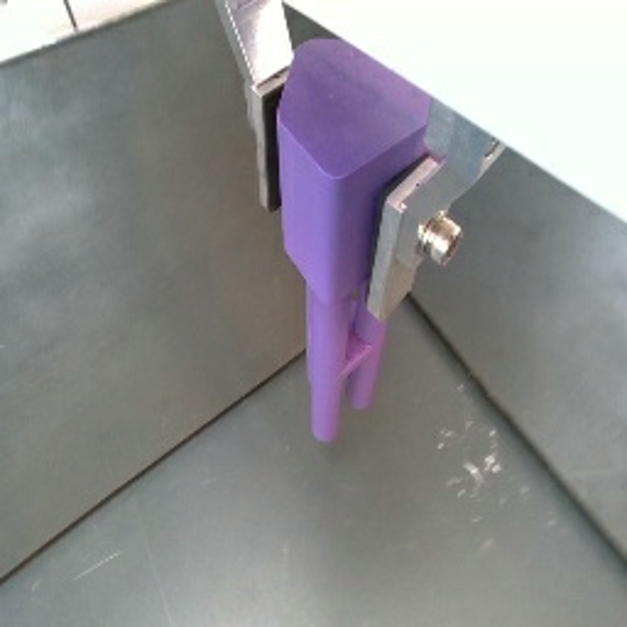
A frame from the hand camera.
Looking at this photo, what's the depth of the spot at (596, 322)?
25.2 cm.
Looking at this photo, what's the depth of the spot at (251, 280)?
28.9 cm.
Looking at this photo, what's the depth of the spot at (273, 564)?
24.9 cm.
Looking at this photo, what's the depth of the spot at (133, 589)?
24.5 cm.
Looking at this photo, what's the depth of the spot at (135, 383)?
26.3 cm.
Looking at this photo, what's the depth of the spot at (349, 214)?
13.7 cm.
